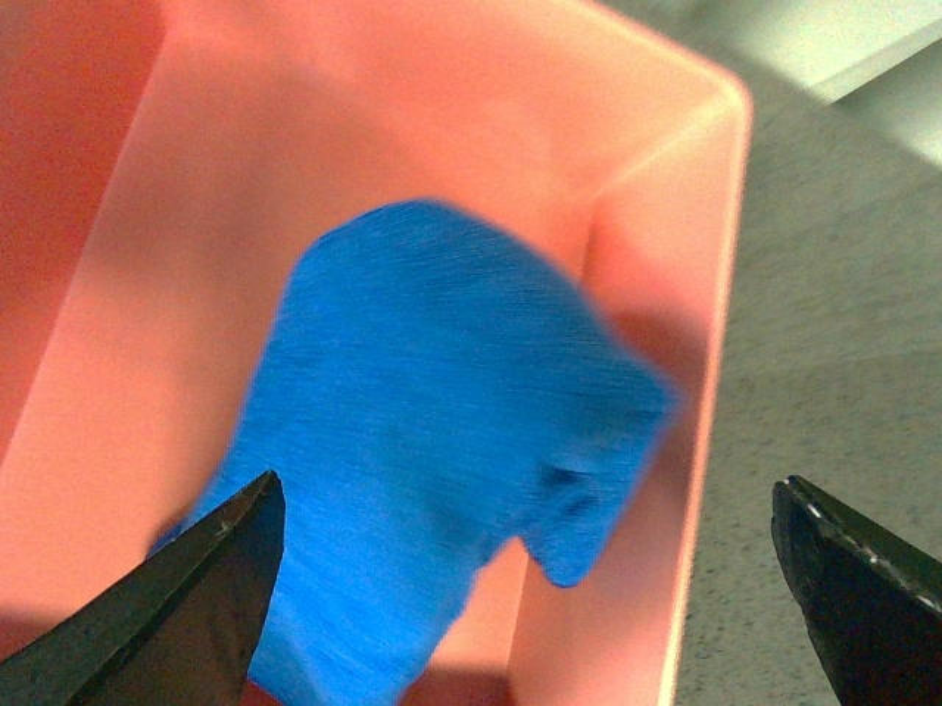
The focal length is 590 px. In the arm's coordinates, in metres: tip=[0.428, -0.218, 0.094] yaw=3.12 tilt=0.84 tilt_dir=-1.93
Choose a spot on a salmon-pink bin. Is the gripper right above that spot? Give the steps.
Salmon-pink bin: at (187, 138)
Spot straight below the gripper: (391, 498)
Offset right in the picture ≈ -0.084 m
Offset up in the picture ≈ 0.156 m
Picture right, in the arm's axes = (cos(yaw), sin(yaw)) = (cos(3.12), sin(3.12)) = (-1.000, 0.022)
Picture up, in the arm's axes = (-sin(yaw), cos(yaw)) = (-0.022, -1.000)
Move = offset right · picture right + offset up · picture up = -0.084 · (-1.000, 0.022) + 0.156 · (-0.022, -1.000) = (0.081, -0.158) m
Goal = tip + move = (0.428, -0.218) + (0.081, -0.158) = (0.509, -0.376) m
Distance to move = √(0.081² + (-0.158)²) = 0.178 m
Lined up (within 0.02 m)? 0.178 ≥ 0.02, so no
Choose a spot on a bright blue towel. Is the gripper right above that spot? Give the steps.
Bright blue towel: at (443, 405)
Spot straight below the gripper: (391, 498)
Offset right in the picture ≈ 0.014 m
Offset up in the picture ≈ 0.029 m
Picture right, in the arm's axes = (cos(yaw), sin(yaw)) = (cos(3.12), sin(3.12)) = (-1.000, 0.022)
Picture up, in the arm's axes = (-sin(yaw), cos(yaw)) = (-0.022, -1.000)
Move = offset right · picture right + offset up · picture up = 0.014 · (-1.000, 0.022) + 0.029 · (-0.022, -1.000) = (-0.015, -0.029) m
Goal = tip + move = (0.428, -0.218) + (-0.015, -0.029) = (0.413, -0.247) m
Distance to move = √((-0.015)² + (-0.029)²) = 0.033 m
Lined up (within 0.02 m)? 0.033 ≥ 0.02, so no
